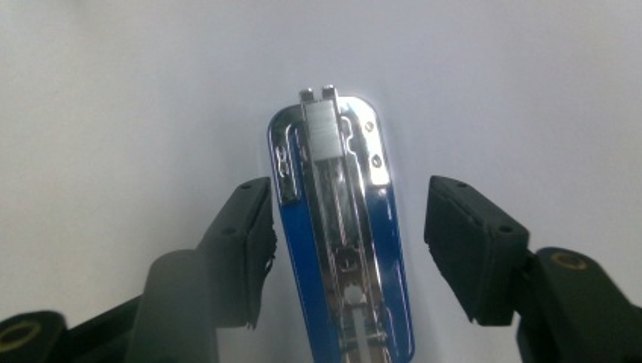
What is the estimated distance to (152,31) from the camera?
0.602 ft

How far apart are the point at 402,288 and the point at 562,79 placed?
13.3cm

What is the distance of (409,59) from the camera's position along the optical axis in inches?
6.77

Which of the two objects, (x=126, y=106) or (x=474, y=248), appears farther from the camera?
(x=126, y=106)

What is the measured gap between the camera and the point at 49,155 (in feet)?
0.59

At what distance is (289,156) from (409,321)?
95 mm

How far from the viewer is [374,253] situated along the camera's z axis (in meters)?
0.15

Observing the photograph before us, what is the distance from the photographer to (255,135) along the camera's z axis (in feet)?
0.57

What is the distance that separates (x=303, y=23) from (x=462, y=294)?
156mm

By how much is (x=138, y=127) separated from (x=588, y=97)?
9.20 inches

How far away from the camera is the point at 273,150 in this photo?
157mm

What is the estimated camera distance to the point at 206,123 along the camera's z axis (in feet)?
0.58

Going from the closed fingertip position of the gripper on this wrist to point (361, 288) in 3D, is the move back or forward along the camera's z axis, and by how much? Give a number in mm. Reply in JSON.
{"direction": "forward", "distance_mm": 18}

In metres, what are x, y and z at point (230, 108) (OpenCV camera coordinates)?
(-0.048, -0.039, 0.176)

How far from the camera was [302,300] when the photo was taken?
15.3 cm

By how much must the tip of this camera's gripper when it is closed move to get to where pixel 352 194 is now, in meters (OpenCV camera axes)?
(0.004, -0.001, 0.023)

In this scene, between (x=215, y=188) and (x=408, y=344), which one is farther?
(x=215, y=188)

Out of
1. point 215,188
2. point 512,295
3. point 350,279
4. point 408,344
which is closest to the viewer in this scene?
point 512,295

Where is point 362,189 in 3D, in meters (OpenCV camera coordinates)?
(0.018, 0.004, 0.145)

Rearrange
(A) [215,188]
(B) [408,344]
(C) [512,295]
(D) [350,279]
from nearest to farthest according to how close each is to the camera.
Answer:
(C) [512,295], (D) [350,279], (B) [408,344], (A) [215,188]

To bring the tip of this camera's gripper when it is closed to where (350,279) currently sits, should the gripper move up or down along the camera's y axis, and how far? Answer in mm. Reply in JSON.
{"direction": "down", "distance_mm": 32}

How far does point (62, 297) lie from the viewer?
6.74 inches

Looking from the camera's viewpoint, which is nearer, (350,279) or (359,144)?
(350,279)

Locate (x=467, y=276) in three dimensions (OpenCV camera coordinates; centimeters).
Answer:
(3.5, 2.3, 7.9)

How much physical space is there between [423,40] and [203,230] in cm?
15.2

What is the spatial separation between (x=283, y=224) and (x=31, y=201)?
0.14m

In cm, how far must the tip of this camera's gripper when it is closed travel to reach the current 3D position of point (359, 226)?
2.6
